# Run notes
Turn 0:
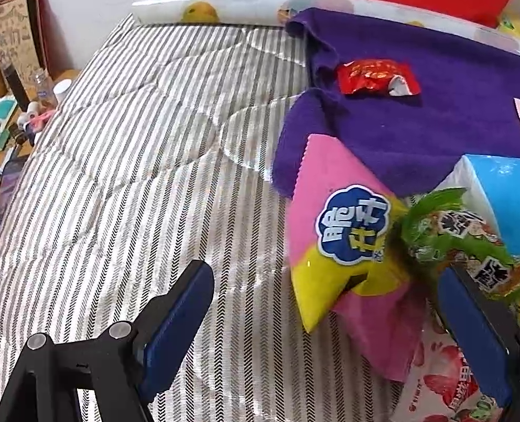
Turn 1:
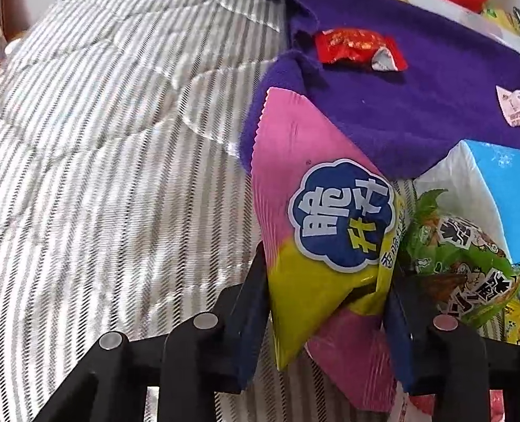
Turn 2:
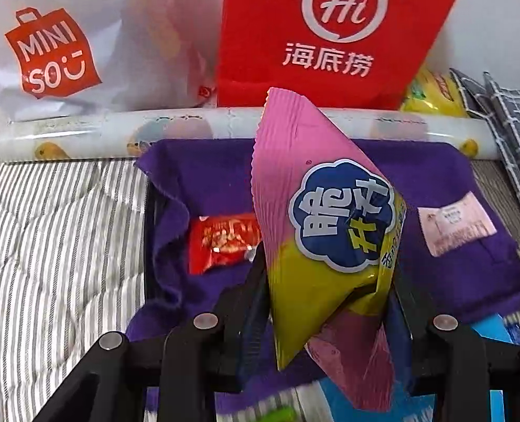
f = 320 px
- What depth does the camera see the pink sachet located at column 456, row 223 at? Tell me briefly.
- Roughly 28.1 centimeters from the viewpoint.
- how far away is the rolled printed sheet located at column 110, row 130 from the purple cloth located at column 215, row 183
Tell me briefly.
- Estimated: 11.4 centimeters.
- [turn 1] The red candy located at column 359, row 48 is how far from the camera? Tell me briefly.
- 21.4 centimeters or so.
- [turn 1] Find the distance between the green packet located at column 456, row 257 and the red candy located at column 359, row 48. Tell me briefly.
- Roughly 18.4 centimeters in a straight line.
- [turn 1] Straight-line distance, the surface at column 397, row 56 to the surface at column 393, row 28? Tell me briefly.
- About 10.2 centimeters.
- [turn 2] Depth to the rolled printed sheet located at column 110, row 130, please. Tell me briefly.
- It's 27.5 centimeters away.
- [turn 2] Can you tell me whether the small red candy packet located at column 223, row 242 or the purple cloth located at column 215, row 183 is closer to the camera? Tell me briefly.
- It looks like the small red candy packet is nearer.
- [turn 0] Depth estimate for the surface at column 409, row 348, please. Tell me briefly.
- Close to 14.8 centimeters.
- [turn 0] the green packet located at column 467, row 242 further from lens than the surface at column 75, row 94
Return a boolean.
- false
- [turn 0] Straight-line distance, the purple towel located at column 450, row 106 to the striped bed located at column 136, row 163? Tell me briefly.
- Roughly 29.2 centimeters in a straight line.
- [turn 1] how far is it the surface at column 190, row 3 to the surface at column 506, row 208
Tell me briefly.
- Somewhere around 30.3 centimeters.
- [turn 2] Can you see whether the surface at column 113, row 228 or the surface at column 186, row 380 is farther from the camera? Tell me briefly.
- The surface at column 113, row 228, it's more distant.
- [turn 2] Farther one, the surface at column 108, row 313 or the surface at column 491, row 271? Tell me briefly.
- The surface at column 491, row 271 is more distant.
